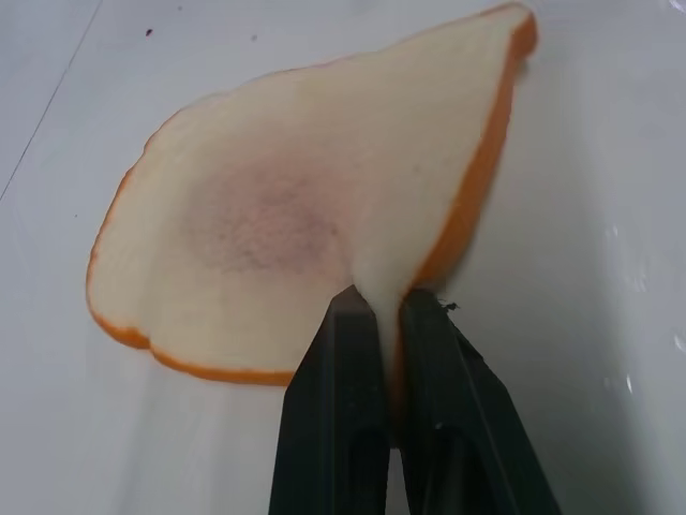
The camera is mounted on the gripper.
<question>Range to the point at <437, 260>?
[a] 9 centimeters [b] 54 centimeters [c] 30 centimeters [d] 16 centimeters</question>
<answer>a</answer>
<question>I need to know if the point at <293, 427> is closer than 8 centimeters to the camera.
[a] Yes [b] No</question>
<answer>a</answer>
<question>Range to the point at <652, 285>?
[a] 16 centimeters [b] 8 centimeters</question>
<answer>b</answer>
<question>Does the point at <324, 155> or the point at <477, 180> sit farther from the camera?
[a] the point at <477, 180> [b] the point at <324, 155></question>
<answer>b</answer>
